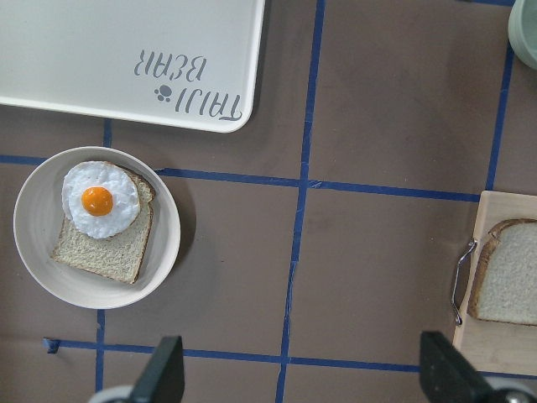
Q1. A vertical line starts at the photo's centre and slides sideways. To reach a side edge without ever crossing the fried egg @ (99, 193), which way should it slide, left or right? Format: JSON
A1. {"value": "right"}

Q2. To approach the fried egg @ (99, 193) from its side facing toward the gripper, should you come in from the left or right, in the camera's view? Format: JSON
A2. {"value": "right"}

